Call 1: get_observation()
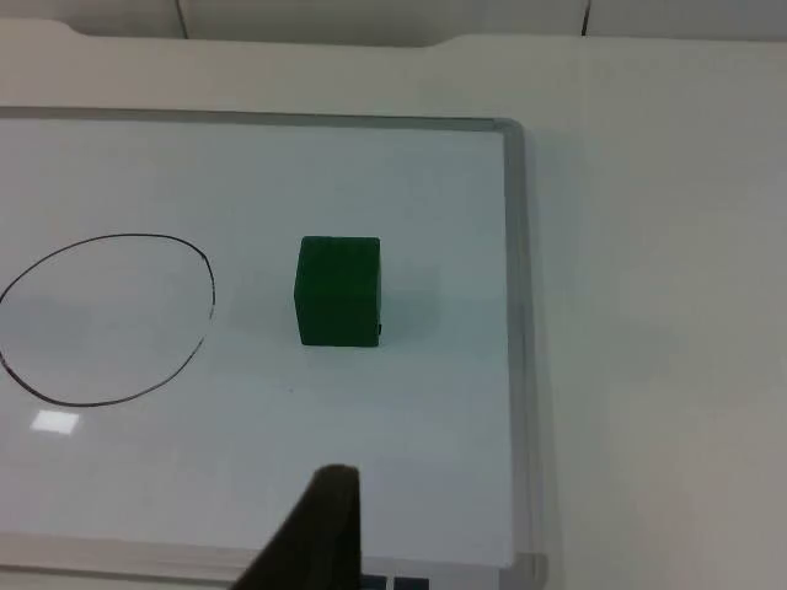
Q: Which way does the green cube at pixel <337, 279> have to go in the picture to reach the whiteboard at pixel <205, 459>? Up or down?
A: down
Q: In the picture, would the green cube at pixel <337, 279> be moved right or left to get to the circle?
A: left
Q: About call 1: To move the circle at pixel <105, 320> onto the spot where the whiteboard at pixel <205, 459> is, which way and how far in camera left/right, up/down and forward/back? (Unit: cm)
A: 8.2 cm to the right / 7.8 cm down / 6.8 cm back
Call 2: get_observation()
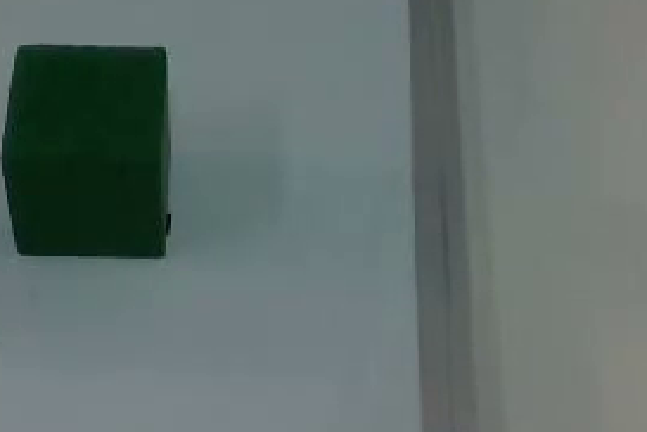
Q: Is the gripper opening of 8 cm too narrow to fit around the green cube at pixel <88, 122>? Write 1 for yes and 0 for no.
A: 0
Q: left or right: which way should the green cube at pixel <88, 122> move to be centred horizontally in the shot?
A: right
